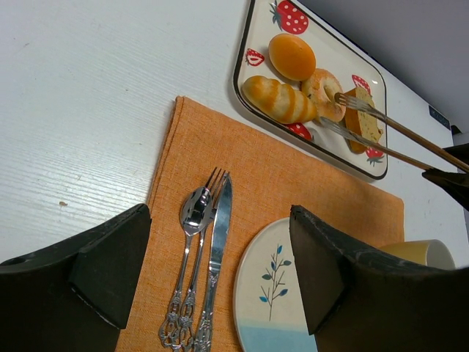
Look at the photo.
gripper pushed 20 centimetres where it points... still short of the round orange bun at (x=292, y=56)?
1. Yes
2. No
1
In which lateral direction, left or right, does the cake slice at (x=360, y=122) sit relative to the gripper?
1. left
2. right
2
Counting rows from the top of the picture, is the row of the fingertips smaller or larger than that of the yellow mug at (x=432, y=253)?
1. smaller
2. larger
1
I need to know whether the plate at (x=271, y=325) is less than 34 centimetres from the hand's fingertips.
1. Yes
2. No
1
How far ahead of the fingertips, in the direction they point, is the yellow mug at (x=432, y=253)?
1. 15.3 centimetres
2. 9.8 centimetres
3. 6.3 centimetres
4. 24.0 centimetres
2
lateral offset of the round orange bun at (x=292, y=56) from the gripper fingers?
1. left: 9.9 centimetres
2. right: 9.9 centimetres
2
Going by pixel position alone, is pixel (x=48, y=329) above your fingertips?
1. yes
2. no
2
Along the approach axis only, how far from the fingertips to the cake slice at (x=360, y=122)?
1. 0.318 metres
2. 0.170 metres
1
